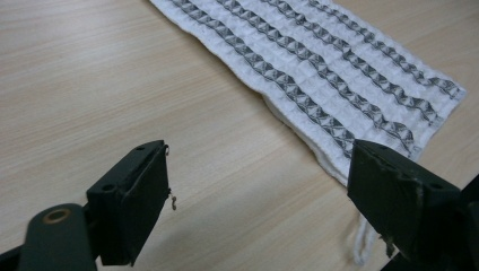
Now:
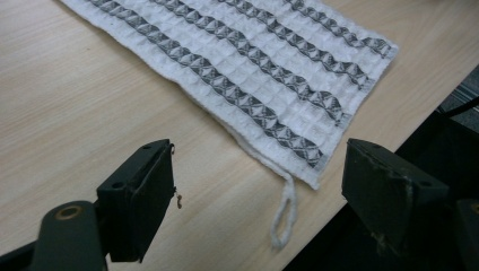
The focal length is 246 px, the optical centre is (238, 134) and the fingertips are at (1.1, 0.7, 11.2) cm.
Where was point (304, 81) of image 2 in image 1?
[379, 111]
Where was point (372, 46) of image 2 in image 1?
[441, 86]
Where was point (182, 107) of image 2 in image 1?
[263, 119]
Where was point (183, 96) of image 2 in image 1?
[265, 108]
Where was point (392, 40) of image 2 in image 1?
[458, 82]
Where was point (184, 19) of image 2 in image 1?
[266, 36]
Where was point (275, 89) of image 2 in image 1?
[353, 114]
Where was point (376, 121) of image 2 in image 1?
[443, 157]
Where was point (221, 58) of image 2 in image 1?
[304, 77]
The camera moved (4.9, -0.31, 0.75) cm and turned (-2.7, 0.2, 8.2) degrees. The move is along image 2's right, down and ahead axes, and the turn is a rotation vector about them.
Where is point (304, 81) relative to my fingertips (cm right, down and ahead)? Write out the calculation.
Match in image 1: (379, 111)
Lens distortion: small
Without the rotation = (379, 111) rotated by (2.7, -0.2, -8.2) degrees = (373, 79)
Disparity in x = 373 − 304 = 69 px
Pixels from centre = 373 − 238 = 135 px
Depth = (focal length × move right − pixels from centre × move ahead) / disparity = (246 × 4.9 − 135 × 0.75) / 69 = (1205.4 − 101.25) / 69 = 1104.15 / 69 = 16.0 cm
Right of the camera = (x − centre x) × depth / focal length = (304 − 238) × 16.0 / 246 = 4.3 cm
Down from the camera = (y − centre y) × depth / focal length = (81 − 134) × 16.0 / 246 = -3.4 cm
Offset = (right, down, depth) − fingertips = (4.3, -3.4, 16.0) − (1.1, 0.7, 11.2) = (3.2, -4.1, 4.8) cm
Would the fingertips close on that exact spot? no
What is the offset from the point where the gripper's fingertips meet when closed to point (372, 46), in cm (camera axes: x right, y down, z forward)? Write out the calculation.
Match in image 1: (441, 86)
Lens distortion: small
Without the rotation = (441, 86) rotated by (2.7, -0.2, -8.2) degrees = (432, 45)
Disparity in x = 432 − 372 = 60 px
Pixels from centre = 432 − 238 = 194 px
Depth = (focal length × move right − pixels from centre × move ahead) / disparity = (246 × 4.9 − 194 × 0.75) / 60 = (1205.4 − 145.5) / 60 = 1059.9 / 60 = 17.7 cm
Right of the camera ≈ 9.8 cm
Down from the camera ≈ -6.4 cm
Offset = (right, down, depth) − fingertips = (9.8, -6.4, 17.7) − (1.1, 0.7, 11.2) = (8.7, -7.1, 6.5) cm
Would the fingertips close on that exact spot? no
